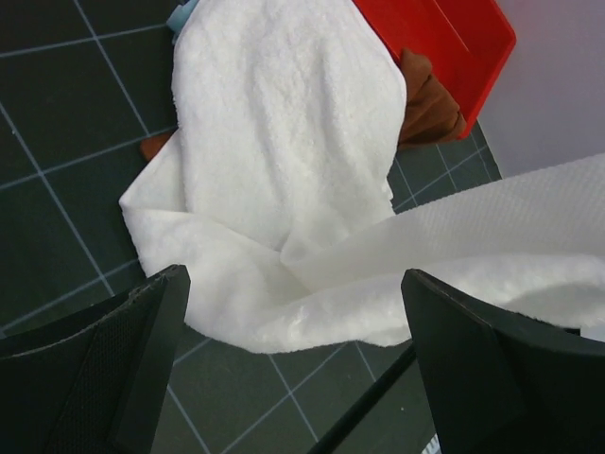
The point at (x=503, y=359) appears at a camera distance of 7.7 centimetres.
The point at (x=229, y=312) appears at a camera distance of 31.2 centimetres.
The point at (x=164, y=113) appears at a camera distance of 39.7 centimetres.
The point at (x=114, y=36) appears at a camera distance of 38.1 centimetres.
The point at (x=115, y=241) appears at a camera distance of 35.6 centimetres.
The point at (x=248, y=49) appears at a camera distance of 38.2 centimetres.
